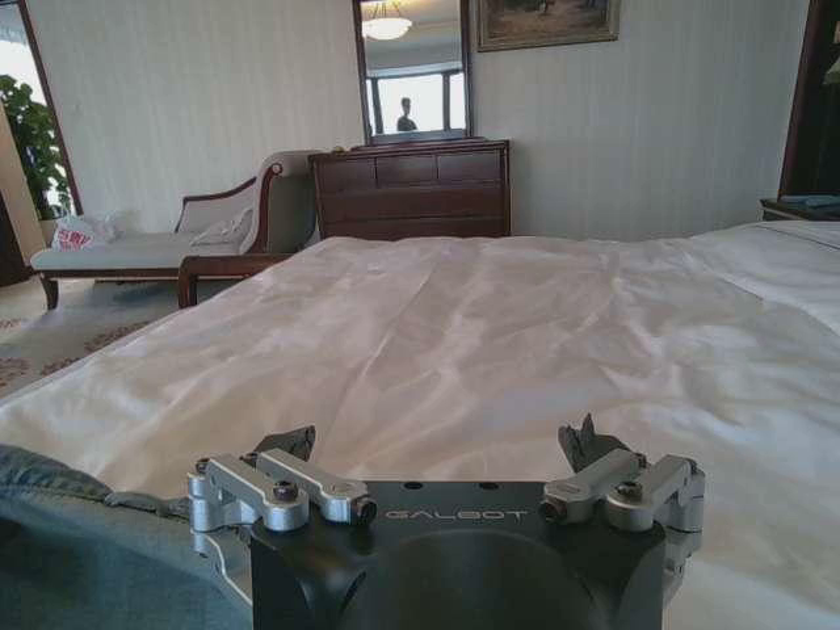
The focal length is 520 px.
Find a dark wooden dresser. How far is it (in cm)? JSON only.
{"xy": [418, 189], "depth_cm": 296.5}
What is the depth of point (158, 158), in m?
3.667
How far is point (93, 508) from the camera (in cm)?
36.5
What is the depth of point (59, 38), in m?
3.504
